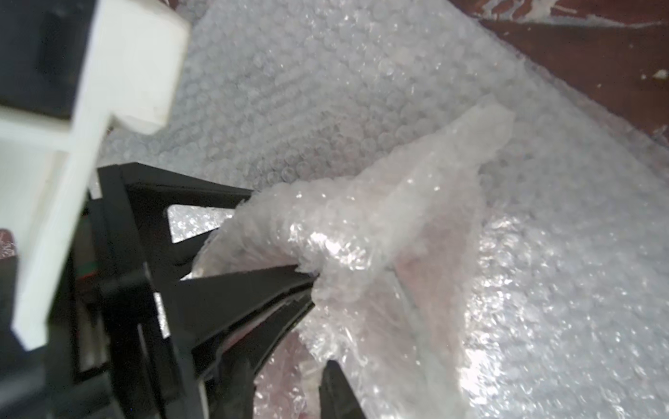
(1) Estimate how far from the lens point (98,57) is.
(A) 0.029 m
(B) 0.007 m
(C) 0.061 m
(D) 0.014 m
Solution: C
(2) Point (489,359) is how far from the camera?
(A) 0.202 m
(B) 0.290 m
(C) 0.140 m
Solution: A
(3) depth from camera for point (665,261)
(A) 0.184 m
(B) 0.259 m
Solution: A
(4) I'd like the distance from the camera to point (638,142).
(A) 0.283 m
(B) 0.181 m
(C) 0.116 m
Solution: B
